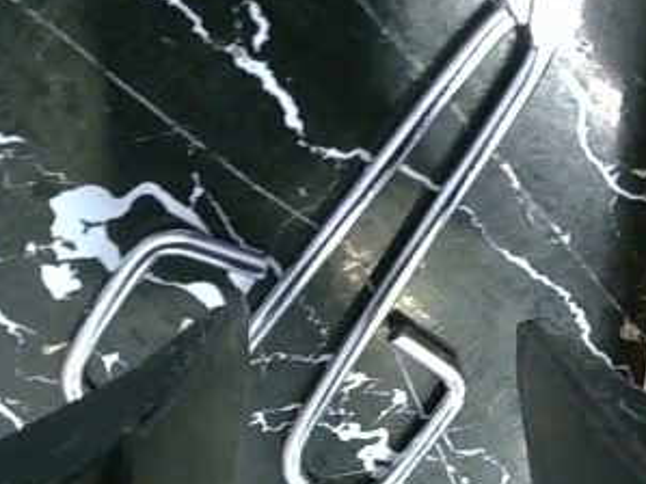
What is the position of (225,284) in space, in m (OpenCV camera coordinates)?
(-0.018, 0.008, 0.163)

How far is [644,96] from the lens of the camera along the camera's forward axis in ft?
0.491

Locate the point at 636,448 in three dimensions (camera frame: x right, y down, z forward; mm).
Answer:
(32, 21, 85)

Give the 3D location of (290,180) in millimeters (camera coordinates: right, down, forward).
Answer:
(-6, -11, 154)

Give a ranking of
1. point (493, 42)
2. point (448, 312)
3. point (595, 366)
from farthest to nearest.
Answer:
point (448, 312), point (493, 42), point (595, 366)

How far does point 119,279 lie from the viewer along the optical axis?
0.161m

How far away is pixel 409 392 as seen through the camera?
0.588 ft

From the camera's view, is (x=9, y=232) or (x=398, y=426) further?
(x=398, y=426)

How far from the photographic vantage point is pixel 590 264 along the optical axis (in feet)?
0.548

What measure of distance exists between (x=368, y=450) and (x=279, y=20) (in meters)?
0.096

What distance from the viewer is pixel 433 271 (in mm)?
165

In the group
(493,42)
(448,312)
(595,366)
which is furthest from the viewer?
(448,312)

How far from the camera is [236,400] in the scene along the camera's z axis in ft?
0.457

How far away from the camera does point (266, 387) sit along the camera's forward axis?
17.6cm

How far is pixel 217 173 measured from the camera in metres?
0.152

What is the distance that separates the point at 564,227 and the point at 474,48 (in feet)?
0.138

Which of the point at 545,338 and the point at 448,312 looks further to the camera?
the point at 448,312

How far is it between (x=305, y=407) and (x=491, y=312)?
44mm

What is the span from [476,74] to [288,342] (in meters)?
0.065

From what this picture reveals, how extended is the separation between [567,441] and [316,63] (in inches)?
2.92

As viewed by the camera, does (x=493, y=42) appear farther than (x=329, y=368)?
No

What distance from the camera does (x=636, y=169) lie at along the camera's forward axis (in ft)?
0.515
